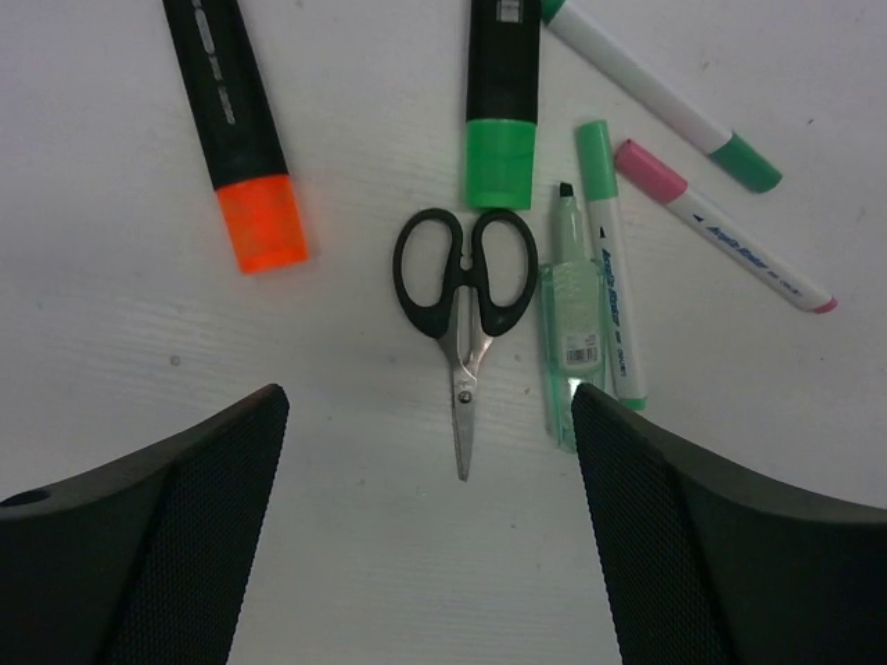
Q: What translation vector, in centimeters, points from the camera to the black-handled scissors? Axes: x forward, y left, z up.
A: (21.9, 0.7, 0.7)
